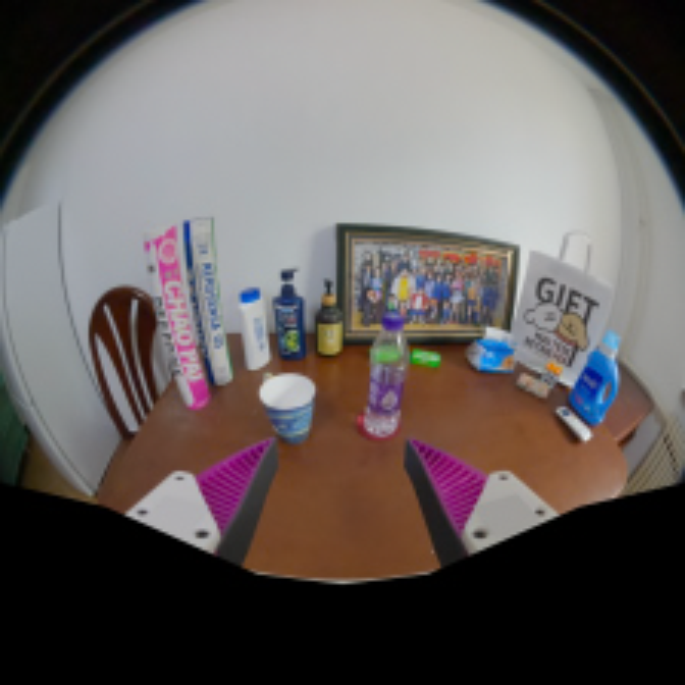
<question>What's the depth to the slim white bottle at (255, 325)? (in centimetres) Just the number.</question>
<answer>61.3</answer>
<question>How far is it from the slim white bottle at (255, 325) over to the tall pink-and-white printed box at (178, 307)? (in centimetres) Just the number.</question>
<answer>21.5</answer>
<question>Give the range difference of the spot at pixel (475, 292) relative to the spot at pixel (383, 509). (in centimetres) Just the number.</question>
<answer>42.2</answer>
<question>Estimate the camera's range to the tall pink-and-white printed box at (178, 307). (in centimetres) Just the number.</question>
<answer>42.1</answer>
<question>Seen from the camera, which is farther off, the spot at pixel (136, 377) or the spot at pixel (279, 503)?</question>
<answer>spot at pixel (136, 377)</answer>
